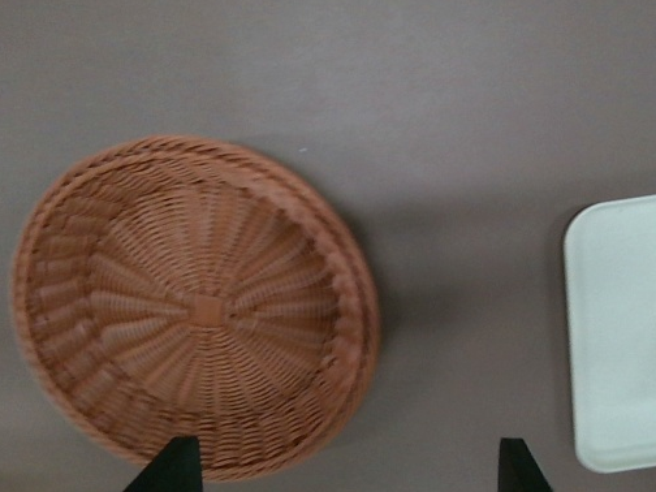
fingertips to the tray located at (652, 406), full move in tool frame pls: right: 26.5 centimeters / down: 11.9 centimeters / forward: 30.2 centimeters
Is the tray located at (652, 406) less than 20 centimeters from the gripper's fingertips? no
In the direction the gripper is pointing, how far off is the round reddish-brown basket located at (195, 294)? 27.5 centimeters
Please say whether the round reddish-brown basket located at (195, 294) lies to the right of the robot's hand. no
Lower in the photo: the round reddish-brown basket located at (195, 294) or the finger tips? the finger tips
